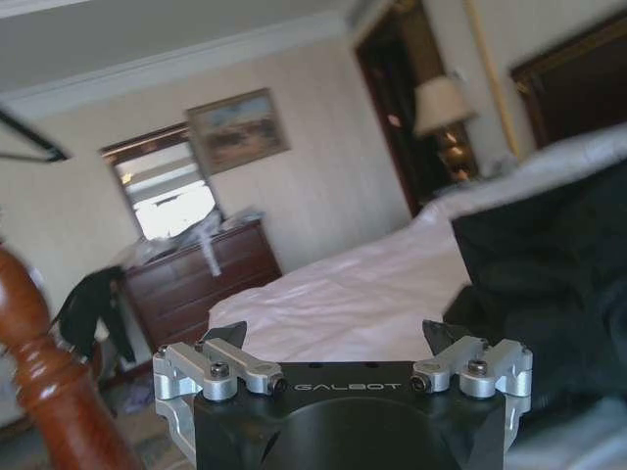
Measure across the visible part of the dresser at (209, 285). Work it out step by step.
True span: about 114.3 cm
Edge pixels: (136, 315), (275, 260)
Span in the image = sqrt((275 - 136)^2 + (315 - 260)^2) = 149 px
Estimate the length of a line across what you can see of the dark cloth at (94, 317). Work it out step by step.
True span: about 42.3 cm
Edge pixels: (59, 322), (120, 314)
Span in the image = sqrt((120 - 59)^2 + (322 - 314)^2) = 62 px
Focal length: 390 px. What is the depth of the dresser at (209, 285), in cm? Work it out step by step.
Distance from the camera = focal length * true span / span in the image = 390 * 114.3 / 149 = 299.2 cm
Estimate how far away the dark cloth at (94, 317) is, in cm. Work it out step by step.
Distance from the camera = focal length * true span / span in the image = 390 * 42.3 / 62 = 266.1 cm
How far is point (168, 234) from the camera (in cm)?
318.7
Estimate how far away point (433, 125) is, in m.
2.61
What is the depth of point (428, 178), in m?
3.93
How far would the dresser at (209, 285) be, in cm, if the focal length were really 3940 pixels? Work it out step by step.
Distance from the camera = focal length * true span / span in the image = 3940 * 114.3 / 149 = 3022.4 cm
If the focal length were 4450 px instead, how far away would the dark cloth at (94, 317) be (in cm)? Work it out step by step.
Distance from the camera = focal length * true span / span in the image = 4450 * 42.3 / 62 = 3036.0 cm
